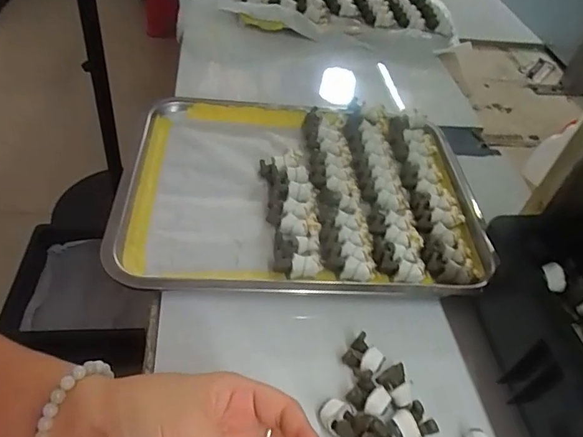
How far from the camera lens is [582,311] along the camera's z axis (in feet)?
1.08

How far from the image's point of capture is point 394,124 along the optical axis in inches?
21.21

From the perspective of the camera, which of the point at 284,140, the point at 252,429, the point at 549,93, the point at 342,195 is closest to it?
the point at 252,429

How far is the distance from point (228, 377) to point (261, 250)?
0.16 meters

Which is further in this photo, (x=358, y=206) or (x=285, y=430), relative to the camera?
(x=358, y=206)

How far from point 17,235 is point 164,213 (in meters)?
1.36

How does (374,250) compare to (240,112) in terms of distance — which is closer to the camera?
(374,250)

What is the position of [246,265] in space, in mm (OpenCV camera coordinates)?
(-40, 40, 403)

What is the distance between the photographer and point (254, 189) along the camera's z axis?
1.509 feet

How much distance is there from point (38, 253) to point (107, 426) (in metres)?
1.12

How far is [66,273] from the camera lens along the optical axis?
3.984ft

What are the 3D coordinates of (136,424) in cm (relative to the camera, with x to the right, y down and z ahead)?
(-7.8, 10.4, 23.7)

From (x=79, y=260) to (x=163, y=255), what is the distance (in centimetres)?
94.3

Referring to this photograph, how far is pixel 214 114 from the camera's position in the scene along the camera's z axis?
0.53m

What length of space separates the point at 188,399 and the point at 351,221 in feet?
0.77

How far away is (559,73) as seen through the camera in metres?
0.76

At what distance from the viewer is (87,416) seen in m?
0.25

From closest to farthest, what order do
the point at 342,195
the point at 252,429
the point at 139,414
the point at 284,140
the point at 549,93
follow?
1. the point at 139,414
2. the point at 252,429
3. the point at 342,195
4. the point at 284,140
5. the point at 549,93

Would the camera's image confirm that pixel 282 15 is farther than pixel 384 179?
Yes

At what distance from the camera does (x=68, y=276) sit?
121.4 centimetres

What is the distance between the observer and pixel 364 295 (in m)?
0.39

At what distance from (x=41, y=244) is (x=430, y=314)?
3.681 feet

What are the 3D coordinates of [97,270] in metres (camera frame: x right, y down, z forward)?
(-0.513, 0.137, 1.228)
